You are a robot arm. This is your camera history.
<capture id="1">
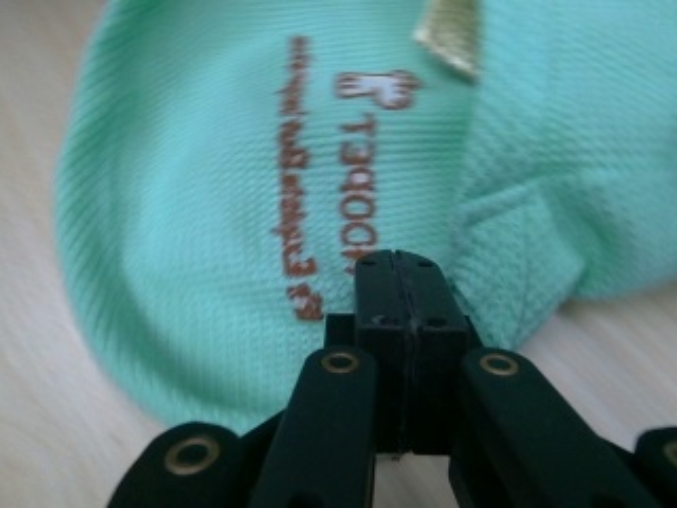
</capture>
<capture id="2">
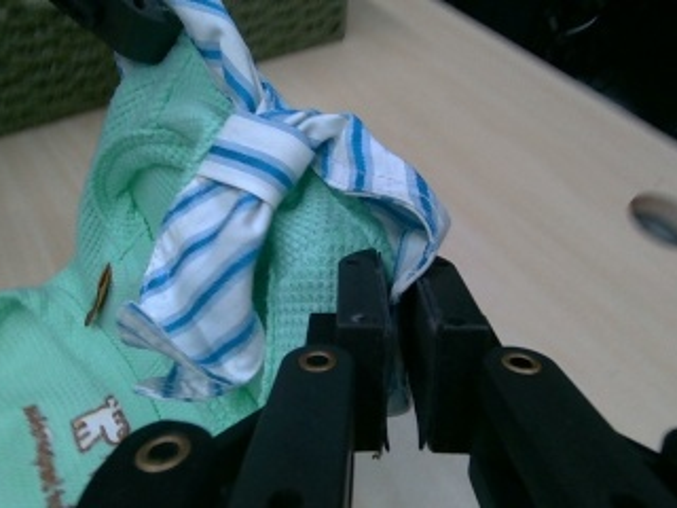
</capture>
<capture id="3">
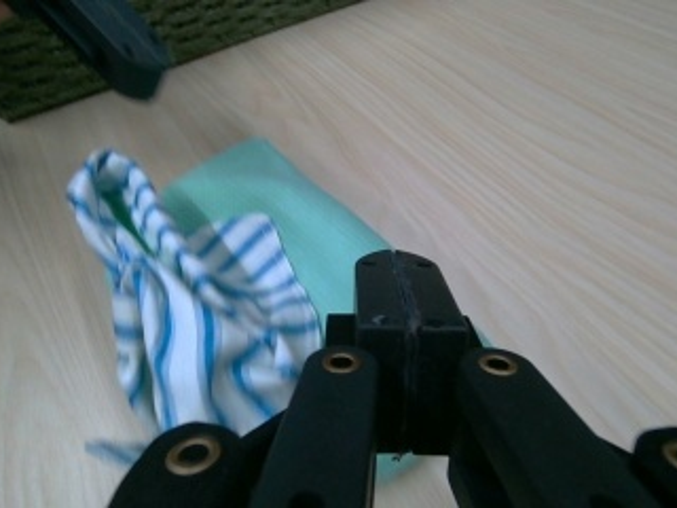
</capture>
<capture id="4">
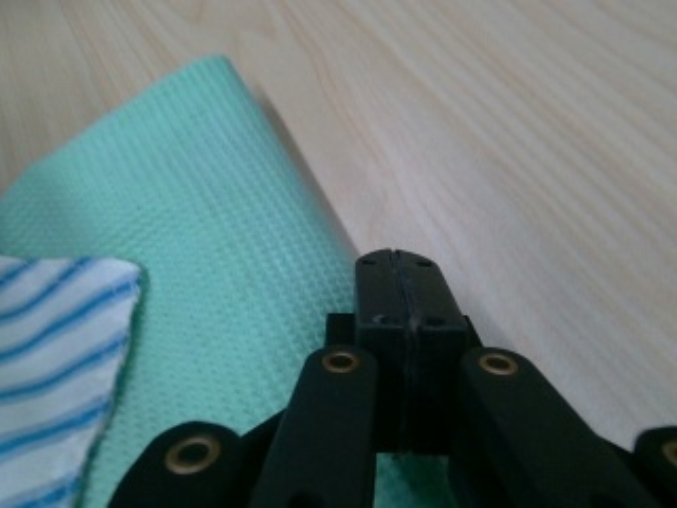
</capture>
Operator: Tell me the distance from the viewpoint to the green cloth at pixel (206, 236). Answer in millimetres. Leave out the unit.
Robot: 113
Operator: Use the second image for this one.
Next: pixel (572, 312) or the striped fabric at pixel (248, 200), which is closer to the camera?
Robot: striped fabric at pixel (248, 200)
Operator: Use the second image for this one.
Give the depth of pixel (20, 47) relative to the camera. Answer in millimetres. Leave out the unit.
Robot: 277
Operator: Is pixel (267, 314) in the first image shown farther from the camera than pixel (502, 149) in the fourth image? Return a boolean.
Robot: False
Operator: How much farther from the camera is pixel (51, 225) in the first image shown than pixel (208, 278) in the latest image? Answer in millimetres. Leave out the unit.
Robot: 23
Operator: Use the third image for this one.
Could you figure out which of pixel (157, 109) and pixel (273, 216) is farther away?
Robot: pixel (157, 109)
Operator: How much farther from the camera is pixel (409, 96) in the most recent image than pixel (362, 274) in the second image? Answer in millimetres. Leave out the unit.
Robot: 73
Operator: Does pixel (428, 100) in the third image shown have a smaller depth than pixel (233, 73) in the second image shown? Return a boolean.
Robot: False
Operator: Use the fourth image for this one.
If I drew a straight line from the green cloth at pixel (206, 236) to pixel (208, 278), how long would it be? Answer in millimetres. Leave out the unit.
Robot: 12
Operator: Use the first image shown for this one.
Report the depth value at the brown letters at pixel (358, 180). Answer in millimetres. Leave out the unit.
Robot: 103
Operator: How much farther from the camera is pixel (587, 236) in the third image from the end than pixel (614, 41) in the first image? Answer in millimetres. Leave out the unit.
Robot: 197
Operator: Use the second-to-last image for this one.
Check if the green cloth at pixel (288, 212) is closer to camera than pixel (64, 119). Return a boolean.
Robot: True
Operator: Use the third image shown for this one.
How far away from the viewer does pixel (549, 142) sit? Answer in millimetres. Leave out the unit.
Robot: 264
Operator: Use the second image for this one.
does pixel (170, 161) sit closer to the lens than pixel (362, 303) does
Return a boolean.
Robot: False
